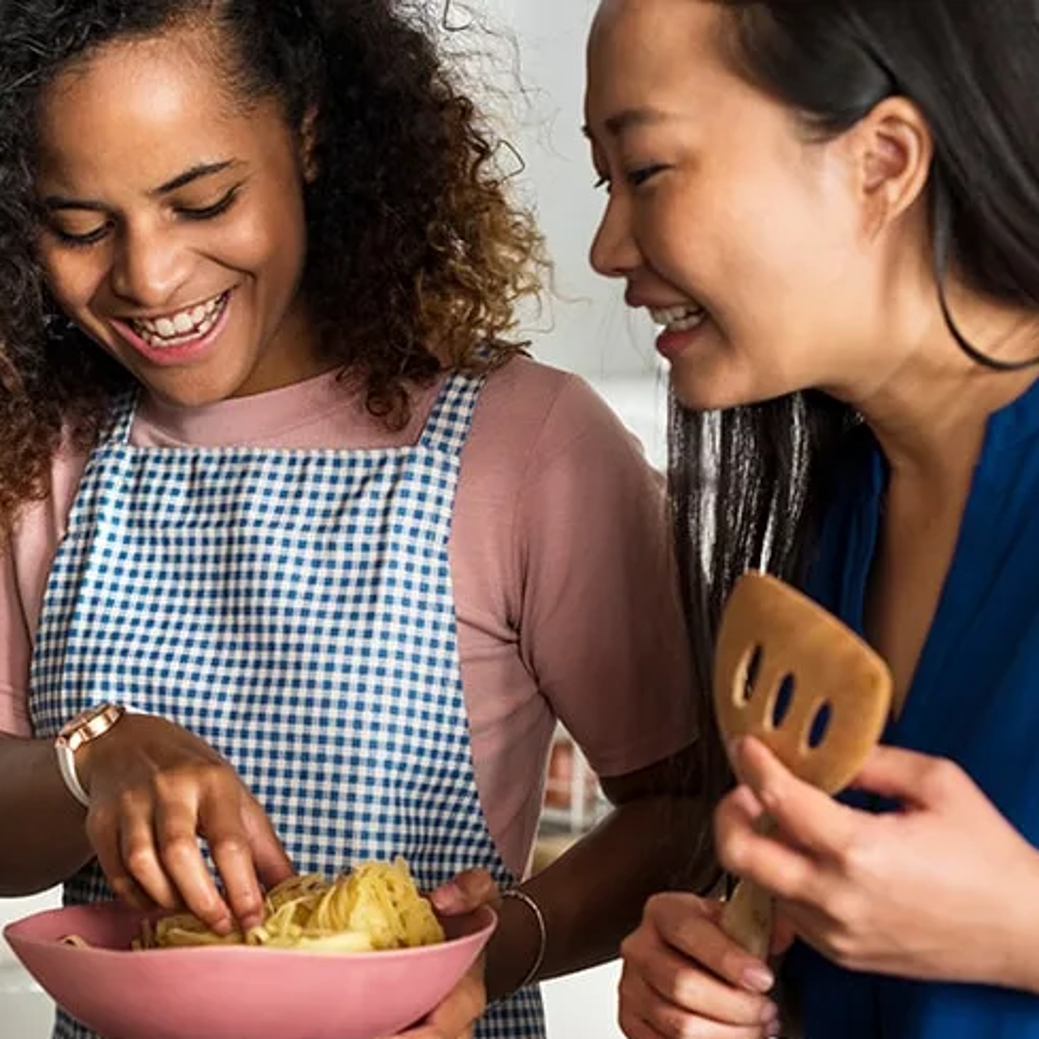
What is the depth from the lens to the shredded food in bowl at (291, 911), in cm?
151.2
